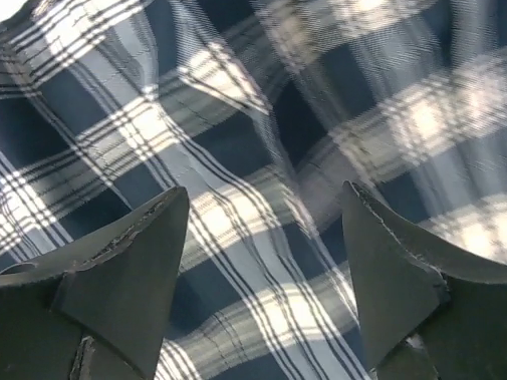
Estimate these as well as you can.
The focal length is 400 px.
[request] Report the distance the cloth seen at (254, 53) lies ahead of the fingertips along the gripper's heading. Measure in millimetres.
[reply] About 114 millimetres.
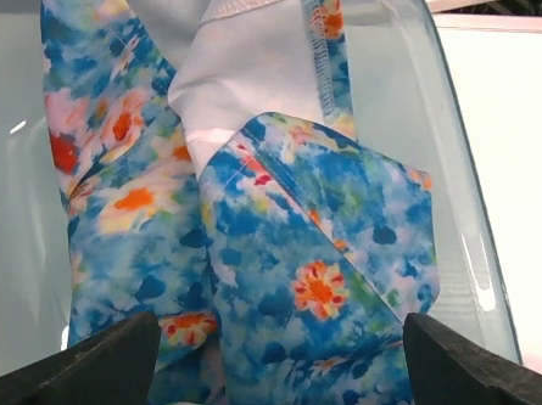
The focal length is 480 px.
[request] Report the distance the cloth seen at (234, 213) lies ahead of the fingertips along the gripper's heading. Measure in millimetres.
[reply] About 60 millimetres.
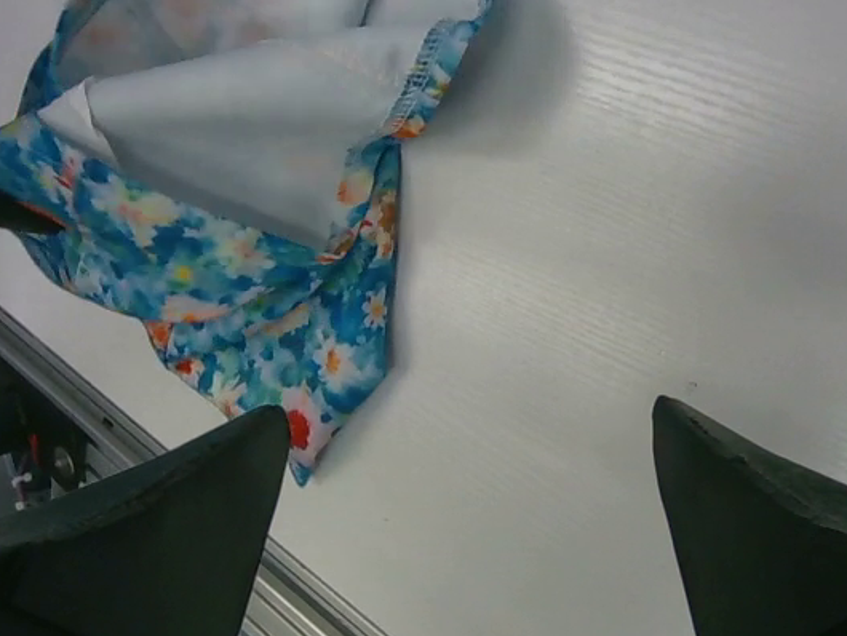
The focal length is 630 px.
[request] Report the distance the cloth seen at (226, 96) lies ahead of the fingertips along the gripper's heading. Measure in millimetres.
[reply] About 155 millimetres.
